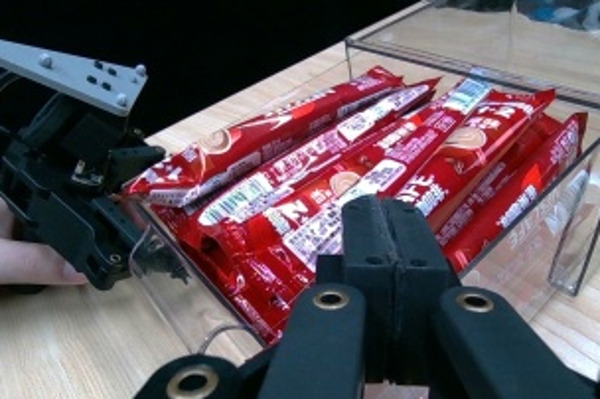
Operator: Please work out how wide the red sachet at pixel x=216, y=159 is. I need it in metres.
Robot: Approx. 0.019 metres.
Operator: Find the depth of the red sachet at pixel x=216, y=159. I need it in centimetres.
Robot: Approx. 17.9 centimetres.
